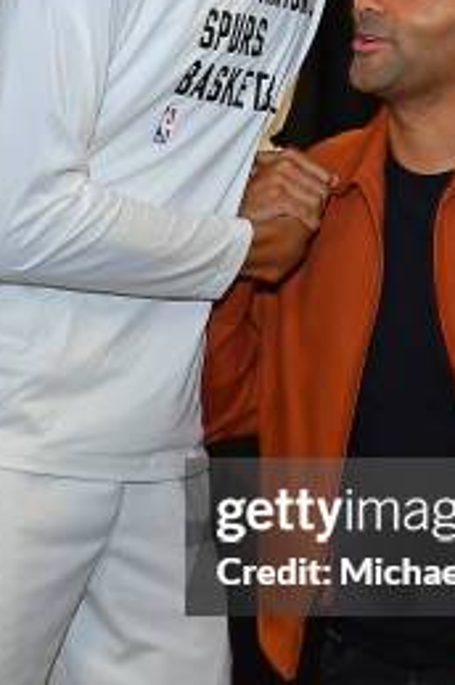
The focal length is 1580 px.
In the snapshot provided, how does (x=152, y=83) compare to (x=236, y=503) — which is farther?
(x=236, y=503)

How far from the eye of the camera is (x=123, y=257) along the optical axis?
1.55m

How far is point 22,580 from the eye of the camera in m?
1.65

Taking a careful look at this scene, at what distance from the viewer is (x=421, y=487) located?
182 centimetres

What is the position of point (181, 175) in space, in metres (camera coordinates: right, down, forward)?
(-0.05, -0.18, 1.69)

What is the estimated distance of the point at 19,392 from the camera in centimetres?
163

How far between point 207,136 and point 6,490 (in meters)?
0.43

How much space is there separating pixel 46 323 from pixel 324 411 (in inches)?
15.0

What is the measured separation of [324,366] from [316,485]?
0.14m

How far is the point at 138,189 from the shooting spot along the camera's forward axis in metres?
1.66

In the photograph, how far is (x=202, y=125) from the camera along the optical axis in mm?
1698

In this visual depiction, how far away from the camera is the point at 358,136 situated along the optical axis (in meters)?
2.05

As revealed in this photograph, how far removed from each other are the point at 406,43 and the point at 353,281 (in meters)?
0.30

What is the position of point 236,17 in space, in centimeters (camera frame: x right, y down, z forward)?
(1, -35, 168)

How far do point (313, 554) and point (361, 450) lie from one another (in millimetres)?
144

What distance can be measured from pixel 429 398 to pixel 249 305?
10.3 inches

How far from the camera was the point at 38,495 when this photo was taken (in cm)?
164

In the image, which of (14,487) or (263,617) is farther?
(263,617)

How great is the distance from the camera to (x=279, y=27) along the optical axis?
68.9 inches

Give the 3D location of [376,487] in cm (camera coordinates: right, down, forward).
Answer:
(17, 17, 184)
